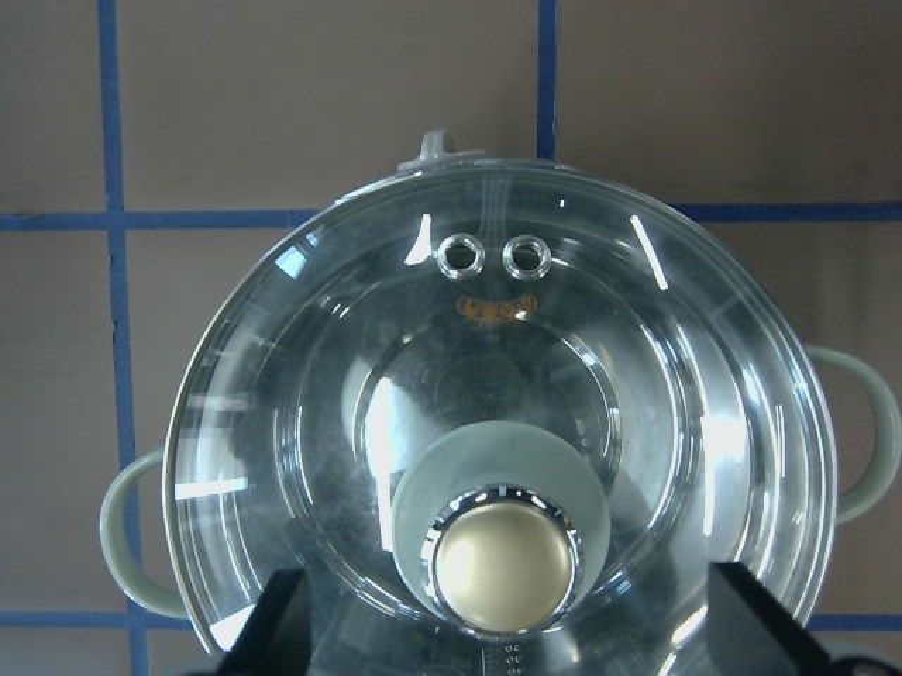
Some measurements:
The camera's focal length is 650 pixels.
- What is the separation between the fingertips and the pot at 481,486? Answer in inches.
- 1.3 in
